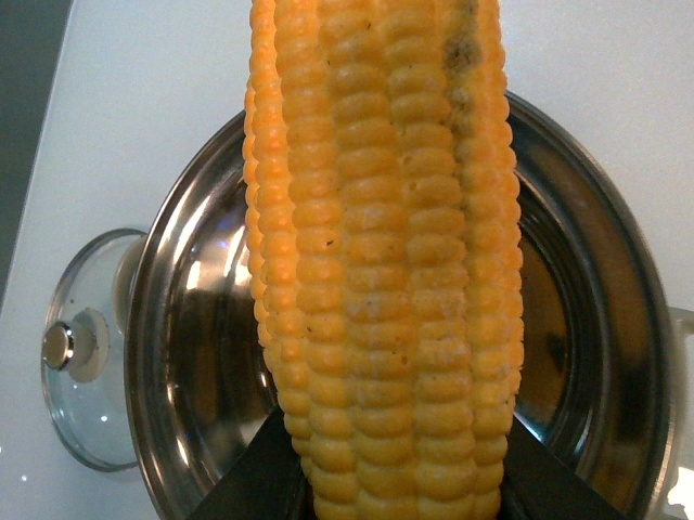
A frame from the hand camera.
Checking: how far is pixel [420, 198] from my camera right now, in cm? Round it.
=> 6cm, roughly.
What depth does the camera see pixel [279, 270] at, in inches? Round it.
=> Its depth is about 3in.
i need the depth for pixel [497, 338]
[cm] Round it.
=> It's about 6cm away.
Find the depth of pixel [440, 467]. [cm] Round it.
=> That's 6cm.
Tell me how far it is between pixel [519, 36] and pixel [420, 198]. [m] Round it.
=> Somewhere around 0.29m.
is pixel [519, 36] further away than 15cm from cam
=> Yes.
